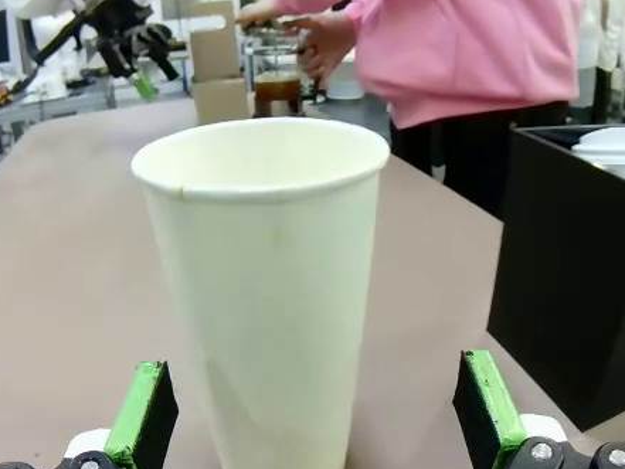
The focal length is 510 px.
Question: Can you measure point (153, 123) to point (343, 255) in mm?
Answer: Approximately 874 mm.

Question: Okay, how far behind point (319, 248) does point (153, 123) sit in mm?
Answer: Approximately 793 mm.

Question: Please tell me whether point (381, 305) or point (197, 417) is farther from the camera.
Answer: Point (381, 305).

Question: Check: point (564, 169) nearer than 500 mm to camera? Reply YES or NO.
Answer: YES.

